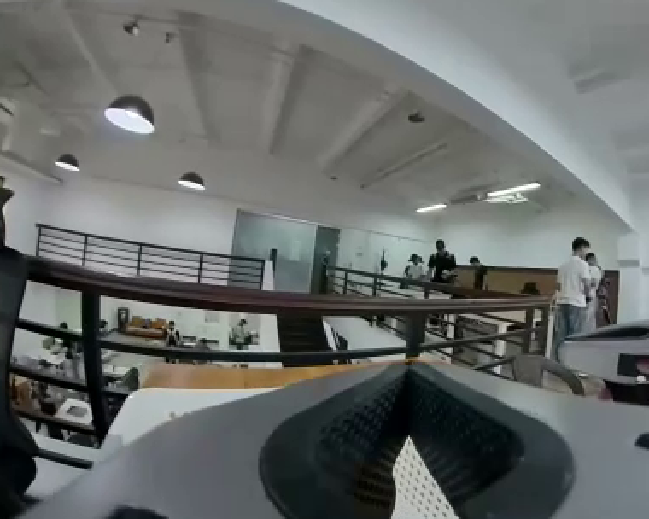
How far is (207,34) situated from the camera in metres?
2.818

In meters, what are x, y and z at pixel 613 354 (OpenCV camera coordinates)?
(0.204, 0.079, 0.108)

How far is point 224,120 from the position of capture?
5.099 m

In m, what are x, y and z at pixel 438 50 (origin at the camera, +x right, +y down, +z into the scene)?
(0.550, -1.170, 1.068)

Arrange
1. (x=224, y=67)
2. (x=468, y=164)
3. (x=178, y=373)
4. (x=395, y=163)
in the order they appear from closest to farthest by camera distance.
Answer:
(x=178, y=373), (x=224, y=67), (x=468, y=164), (x=395, y=163)

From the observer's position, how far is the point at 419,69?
104.0cm

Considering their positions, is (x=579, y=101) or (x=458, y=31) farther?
(x=579, y=101)

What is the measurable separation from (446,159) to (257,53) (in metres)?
3.925

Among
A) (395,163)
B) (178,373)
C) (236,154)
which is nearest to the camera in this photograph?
(178,373)

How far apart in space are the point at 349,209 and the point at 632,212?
6624 mm

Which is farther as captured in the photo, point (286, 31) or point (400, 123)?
point (400, 123)

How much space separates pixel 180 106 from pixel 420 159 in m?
4.967

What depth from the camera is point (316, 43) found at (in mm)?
1043

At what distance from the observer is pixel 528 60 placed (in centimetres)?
139.6

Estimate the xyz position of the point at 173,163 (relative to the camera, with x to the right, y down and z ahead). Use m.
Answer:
(-3.804, -2.240, 6.062)

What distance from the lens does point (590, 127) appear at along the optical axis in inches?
70.49

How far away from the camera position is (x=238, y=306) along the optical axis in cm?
94.3

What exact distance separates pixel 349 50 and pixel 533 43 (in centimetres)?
212.8

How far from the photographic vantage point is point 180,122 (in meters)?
5.173

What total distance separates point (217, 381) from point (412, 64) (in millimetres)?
1503

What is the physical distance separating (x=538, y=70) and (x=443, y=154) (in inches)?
120.82

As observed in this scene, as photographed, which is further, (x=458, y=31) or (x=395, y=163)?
(x=395, y=163)

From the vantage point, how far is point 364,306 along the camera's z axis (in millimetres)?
1072
